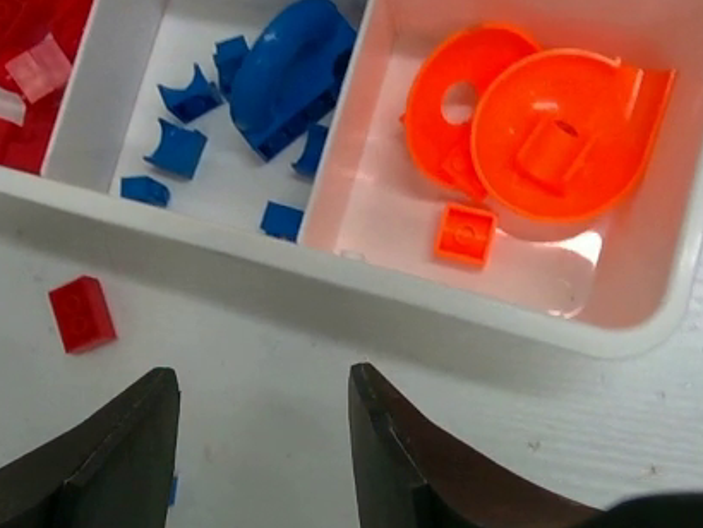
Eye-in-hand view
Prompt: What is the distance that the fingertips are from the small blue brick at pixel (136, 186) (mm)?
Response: 103 mm

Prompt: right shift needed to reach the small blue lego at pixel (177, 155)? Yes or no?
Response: no

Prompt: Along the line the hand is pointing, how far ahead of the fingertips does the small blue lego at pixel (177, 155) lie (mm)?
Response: 103 mm

